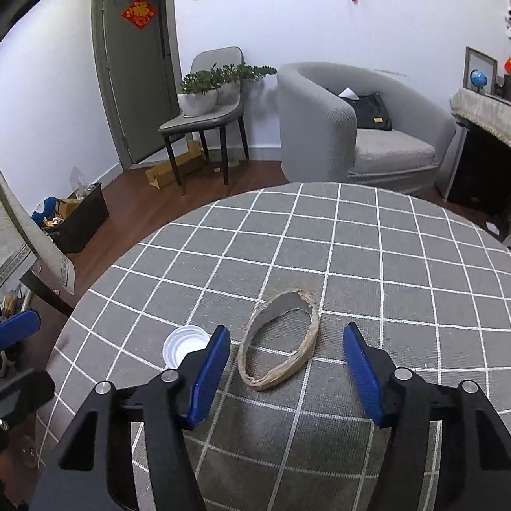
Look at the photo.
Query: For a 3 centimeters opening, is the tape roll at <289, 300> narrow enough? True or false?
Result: false
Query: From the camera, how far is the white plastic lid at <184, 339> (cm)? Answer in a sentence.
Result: The white plastic lid at <184, 339> lies at roughly 14 centimeters from the camera.
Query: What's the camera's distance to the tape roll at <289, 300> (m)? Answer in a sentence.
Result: From the lens, the tape roll at <289, 300> is about 0.15 meters away.
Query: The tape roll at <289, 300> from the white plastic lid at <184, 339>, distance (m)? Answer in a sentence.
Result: Measured in 3D, the distance from the tape roll at <289, 300> to the white plastic lid at <184, 339> is 0.07 meters.
